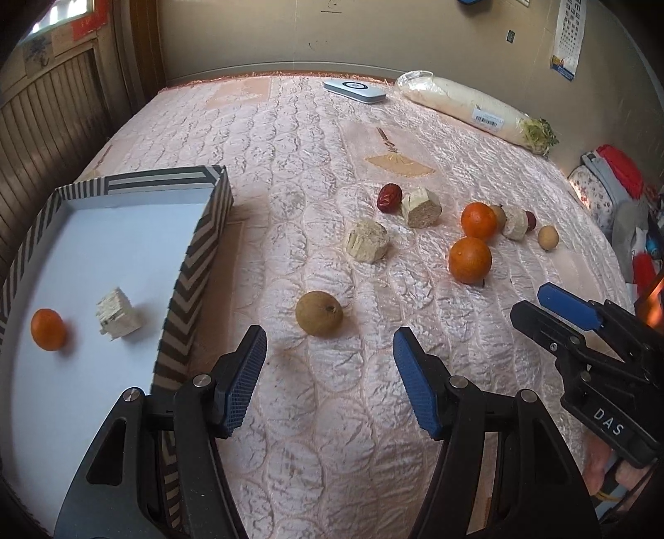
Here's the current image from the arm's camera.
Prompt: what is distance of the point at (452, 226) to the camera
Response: 0.200 metres

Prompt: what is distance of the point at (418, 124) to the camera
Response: 0.312 metres

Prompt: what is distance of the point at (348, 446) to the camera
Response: 0.107 metres

